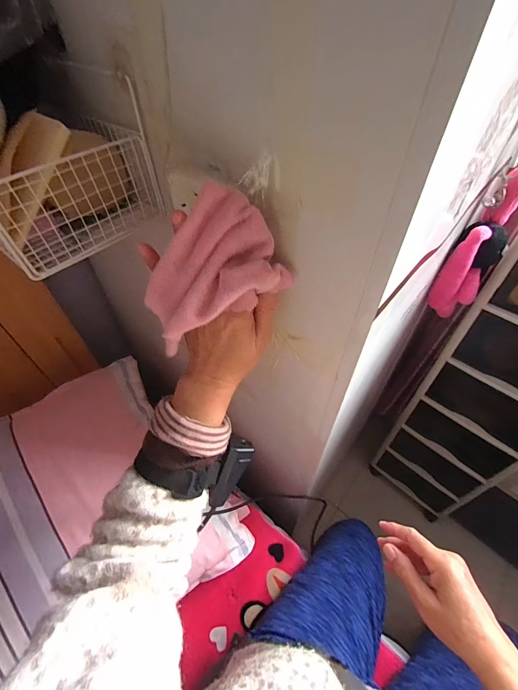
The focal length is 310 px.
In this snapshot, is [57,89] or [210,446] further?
[57,89]

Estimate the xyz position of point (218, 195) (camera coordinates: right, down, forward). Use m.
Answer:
(-0.029, -0.111, 0.225)

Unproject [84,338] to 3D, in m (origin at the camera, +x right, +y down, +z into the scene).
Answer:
(-0.389, -0.019, 0.715)

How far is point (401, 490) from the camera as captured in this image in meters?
1.191

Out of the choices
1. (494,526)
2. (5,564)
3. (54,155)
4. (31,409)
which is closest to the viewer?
(54,155)

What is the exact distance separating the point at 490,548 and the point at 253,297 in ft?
4.588

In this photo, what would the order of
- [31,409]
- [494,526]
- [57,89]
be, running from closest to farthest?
[57,89] → [31,409] → [494,526]

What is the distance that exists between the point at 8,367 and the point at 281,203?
67.6 centimetres

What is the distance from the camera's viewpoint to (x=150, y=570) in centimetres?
26.7

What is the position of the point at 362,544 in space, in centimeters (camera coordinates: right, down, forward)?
(19.6, 37.1, 59.9)

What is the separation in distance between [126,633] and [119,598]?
2.0cm

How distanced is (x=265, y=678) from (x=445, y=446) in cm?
80.6

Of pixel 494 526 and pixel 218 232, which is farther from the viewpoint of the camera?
pixel 494 526

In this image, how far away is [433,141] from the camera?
0.500ft

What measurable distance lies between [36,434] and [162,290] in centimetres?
43.8

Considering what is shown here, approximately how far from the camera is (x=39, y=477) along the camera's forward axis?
49.1 cm

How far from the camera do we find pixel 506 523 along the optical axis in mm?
959

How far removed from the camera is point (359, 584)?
0.552 meters

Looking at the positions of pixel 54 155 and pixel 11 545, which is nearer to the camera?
pixel 54 155

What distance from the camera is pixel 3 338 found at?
0.610 meters

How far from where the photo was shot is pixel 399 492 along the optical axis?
121.5 cm

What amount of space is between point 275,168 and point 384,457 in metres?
1.151

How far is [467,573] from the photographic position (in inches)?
13.36
